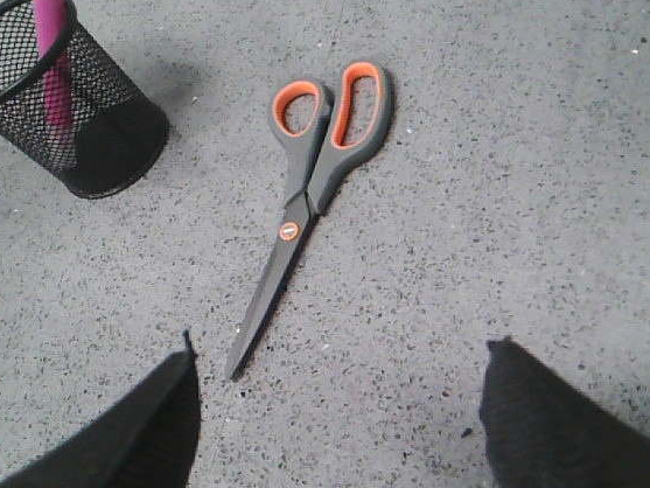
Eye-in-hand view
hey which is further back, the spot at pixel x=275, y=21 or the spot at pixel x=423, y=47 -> the spot at pixel x=275, y=21
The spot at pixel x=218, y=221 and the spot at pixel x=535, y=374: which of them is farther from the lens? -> the spot at pixel x=218, y=221
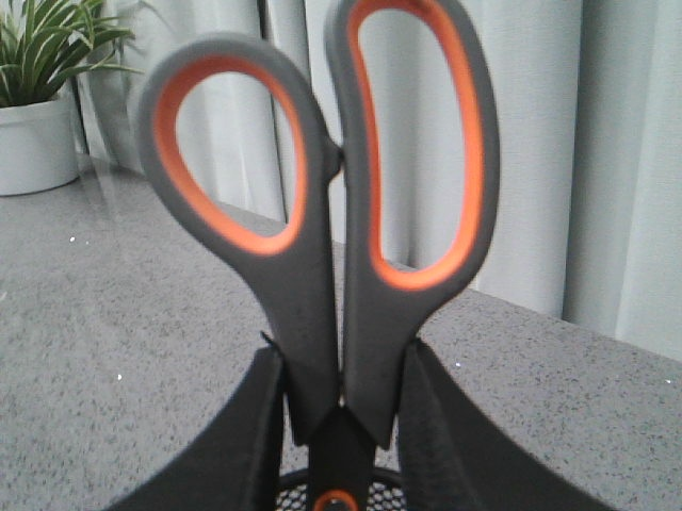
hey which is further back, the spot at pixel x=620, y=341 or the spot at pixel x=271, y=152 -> the spot at pixel x=271, y=152
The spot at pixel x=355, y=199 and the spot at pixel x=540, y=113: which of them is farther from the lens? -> the spot at pixel x=540, y=113
